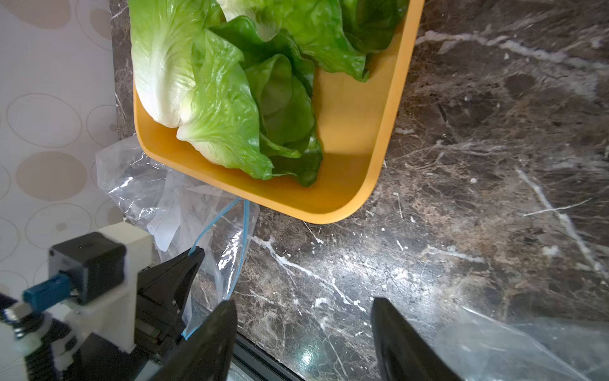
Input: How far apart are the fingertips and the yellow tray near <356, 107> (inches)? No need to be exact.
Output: 7 in
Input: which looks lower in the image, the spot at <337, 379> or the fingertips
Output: the spot at <337, 379>
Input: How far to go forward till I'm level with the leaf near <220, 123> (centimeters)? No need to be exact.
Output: 12 cm
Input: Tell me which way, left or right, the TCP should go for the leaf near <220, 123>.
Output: left
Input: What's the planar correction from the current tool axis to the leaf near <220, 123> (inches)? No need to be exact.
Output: left: 3 in, then up: 2 in
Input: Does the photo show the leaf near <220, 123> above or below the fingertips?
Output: above
